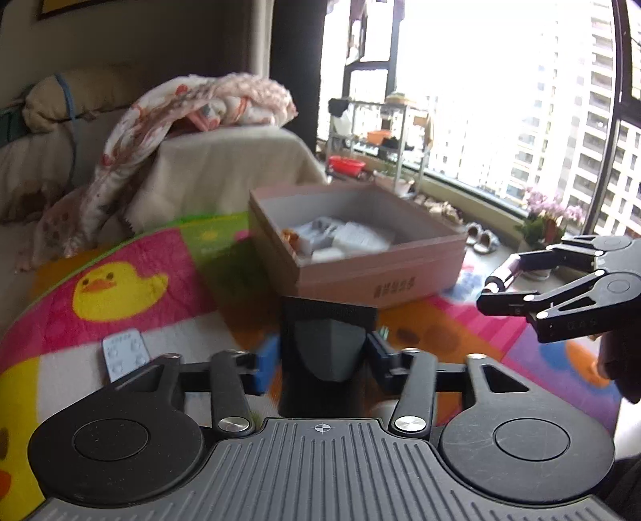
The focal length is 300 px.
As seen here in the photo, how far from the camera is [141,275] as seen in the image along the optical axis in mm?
304

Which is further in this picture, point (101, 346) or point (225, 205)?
point (225, 205)

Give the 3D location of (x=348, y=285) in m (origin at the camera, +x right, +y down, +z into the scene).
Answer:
(0.023, 0.018, 0.251)

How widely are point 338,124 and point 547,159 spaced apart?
6.029 feet

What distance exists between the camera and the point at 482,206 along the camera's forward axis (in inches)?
72.78

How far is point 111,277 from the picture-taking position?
0.959ft

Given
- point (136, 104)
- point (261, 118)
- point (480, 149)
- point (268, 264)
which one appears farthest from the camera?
point (480, 149)

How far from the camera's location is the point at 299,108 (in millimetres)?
981

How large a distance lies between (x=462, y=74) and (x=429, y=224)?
2344 mm

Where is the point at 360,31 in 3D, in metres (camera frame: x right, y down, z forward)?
(0.362, -2.130, 2.124)

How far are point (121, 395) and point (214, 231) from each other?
370 millimetres

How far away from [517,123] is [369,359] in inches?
93.57

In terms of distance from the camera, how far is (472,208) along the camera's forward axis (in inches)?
75.90

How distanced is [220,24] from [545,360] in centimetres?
116.4

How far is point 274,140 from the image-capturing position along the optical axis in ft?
1.532

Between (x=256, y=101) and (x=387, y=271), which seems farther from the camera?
(x=256, y=101)

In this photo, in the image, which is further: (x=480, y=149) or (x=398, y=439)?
(x=480, y=149)

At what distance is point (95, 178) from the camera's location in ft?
1.232

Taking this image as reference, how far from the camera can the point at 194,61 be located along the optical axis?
859mm

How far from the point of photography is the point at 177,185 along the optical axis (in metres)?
0.411

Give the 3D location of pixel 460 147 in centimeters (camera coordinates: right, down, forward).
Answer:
(114.4, -95.4, 213.4)

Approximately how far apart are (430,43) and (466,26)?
1.321ft

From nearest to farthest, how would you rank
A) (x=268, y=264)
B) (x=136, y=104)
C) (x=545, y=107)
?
1. (x=268, y=264)
2. (x=136, y=104)
3. (x=545, y=107)
